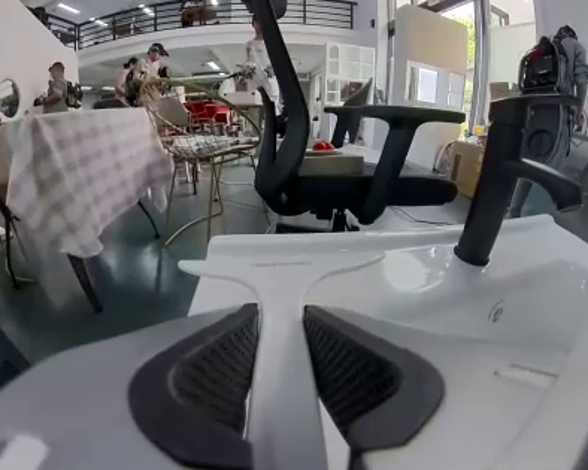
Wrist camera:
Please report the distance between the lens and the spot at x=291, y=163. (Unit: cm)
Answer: The depth is 52.7 cm.
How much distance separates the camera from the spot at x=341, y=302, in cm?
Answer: Around 16.8 cm.
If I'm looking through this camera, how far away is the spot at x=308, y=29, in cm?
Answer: Roughly 409.2 cm.
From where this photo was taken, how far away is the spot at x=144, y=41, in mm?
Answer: 3565 mm, roughly.
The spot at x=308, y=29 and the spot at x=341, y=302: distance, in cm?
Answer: Looks like 634.0 cm.
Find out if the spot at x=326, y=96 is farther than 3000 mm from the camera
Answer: Yep.
